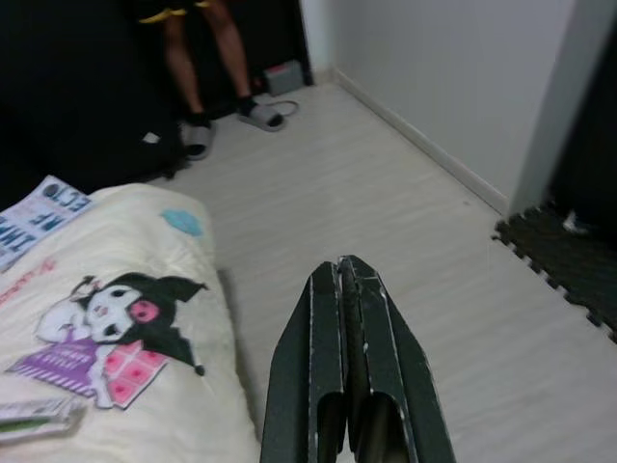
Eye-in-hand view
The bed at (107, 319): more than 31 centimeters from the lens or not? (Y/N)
Y
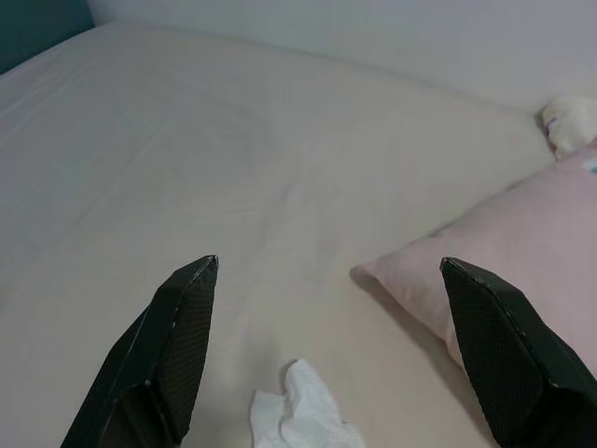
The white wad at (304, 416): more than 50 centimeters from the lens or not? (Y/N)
N
